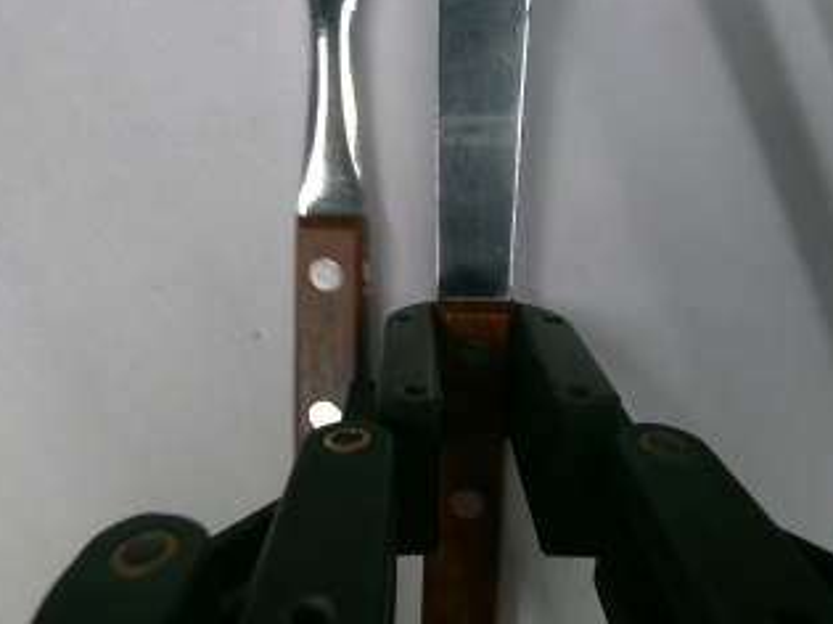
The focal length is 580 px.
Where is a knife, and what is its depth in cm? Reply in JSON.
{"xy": [482, 159], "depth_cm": 8.7}
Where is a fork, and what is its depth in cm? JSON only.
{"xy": [331, 189], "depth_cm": 10.9}
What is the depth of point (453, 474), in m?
0.092
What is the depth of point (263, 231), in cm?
11.2
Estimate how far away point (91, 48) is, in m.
0.109
